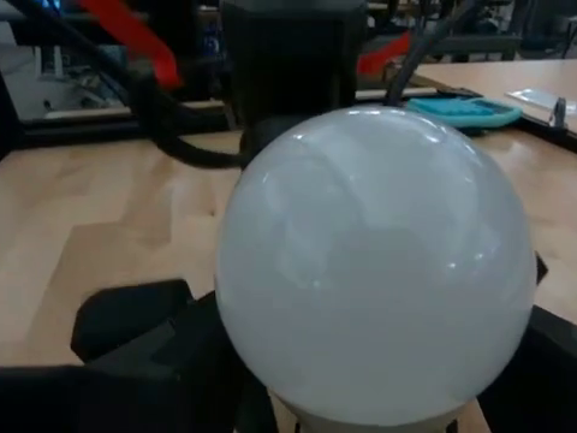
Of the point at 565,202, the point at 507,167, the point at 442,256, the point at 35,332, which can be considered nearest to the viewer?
the point at 442,256

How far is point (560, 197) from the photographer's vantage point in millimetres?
398

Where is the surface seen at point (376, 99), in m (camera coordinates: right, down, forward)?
(0.152, -0.201, 0.664)

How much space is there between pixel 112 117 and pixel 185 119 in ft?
0.38

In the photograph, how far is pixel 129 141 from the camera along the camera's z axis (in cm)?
56.3

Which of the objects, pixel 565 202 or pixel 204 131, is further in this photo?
pixel 204 131

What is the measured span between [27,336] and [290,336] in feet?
0.87

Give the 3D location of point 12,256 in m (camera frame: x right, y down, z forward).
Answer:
(-0.225, 0.033, 0.334)

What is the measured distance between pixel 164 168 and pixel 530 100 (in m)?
0.68

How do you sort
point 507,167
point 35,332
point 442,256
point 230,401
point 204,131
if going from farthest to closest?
1. point 204,131
2. point 507,167
3. point 35,332
4. point 230,401
5. point 442,256

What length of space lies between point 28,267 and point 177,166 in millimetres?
206

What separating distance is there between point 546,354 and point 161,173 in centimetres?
45.6

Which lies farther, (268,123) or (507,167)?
(507,167)

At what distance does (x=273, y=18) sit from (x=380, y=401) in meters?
0.14

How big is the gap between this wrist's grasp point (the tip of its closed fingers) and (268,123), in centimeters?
9.5

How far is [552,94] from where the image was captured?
777mm

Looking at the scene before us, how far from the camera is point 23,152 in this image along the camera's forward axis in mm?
542

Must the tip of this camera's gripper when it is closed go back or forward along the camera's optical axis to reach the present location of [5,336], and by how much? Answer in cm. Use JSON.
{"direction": "forward", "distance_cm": 15.1}

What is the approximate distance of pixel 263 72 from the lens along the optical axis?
0.17 m

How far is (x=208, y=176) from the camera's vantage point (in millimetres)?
460

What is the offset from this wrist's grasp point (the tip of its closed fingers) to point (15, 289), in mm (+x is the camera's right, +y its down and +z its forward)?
(-217, 34, 189)

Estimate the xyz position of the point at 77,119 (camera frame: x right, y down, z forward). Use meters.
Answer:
(-0.303, -0.140, 0.585)

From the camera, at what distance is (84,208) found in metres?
0.40

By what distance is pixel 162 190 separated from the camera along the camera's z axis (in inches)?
17.02

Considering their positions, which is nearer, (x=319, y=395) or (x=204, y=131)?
(x=319, y=395)

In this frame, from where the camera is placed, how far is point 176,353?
2.58 inches

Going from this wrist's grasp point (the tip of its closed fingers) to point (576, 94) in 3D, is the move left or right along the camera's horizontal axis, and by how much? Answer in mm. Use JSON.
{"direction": "right", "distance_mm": 586}
